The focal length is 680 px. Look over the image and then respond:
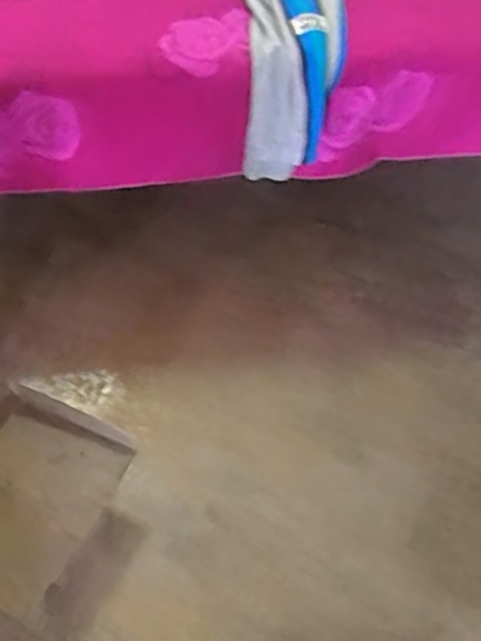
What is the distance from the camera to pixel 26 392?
1.09 m

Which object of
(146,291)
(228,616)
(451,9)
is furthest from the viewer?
(146,291)

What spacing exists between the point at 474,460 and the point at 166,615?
0.60 meters

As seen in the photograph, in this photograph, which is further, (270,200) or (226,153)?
(270,200)

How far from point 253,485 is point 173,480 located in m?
0.14

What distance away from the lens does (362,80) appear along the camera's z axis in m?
1.10

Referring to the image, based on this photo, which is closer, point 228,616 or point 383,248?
point 228,616

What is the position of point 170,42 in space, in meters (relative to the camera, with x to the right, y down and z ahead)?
(-0.113, -0.443, 1.035)

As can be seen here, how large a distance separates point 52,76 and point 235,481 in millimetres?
737

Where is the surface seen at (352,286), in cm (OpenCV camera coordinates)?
(22.8, -7.6, 146.0)

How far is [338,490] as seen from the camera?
1.22 metres

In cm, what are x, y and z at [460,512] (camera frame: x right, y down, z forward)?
(36.3, 31.9, 122.8)

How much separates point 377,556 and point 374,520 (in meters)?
0.06

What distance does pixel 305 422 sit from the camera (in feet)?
4.24

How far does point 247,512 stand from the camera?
117.2 cm

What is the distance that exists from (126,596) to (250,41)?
889mm

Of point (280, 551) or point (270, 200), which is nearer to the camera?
point (280, 551)

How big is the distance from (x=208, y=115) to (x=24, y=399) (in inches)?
21.92

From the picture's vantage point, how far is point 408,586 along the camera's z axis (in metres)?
1.15

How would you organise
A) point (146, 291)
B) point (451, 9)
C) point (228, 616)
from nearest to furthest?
point (228, 616)
point (451, 9)
point (146, 291)

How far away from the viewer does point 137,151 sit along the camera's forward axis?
1128 millimetres

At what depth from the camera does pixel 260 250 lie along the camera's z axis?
4.716 feet

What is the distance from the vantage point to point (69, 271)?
1.40m
